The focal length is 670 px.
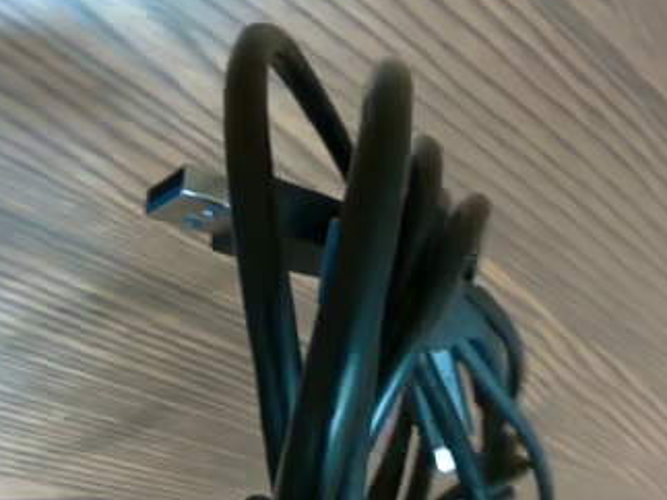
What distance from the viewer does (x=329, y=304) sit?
75 mm

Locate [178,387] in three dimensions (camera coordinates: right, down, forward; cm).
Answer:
(-5.9, 5.3, 25.2)

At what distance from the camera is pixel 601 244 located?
1.230 ft

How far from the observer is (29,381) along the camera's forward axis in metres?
0.217

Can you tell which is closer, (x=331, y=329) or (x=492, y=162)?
(x=331, y=329)

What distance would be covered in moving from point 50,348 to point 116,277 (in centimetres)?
3.2

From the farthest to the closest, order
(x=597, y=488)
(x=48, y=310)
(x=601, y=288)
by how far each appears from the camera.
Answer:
(x=597, y=488), (x=601, y=288), (x=48, y=310)

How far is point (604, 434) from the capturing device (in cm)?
48.0

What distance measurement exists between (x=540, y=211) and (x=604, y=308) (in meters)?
0.111

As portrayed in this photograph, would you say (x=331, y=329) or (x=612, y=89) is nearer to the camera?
(x=331, y=329)

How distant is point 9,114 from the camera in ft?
0.602

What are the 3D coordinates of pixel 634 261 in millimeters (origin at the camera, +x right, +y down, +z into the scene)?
(178, 7, 402)

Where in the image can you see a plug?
[193, 209]

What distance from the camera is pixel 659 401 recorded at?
1.673ft

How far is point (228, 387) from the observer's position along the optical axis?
0.266 metres

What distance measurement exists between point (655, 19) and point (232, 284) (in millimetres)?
233

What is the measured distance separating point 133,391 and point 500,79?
19.1 centimetres

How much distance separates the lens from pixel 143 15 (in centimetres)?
19.4
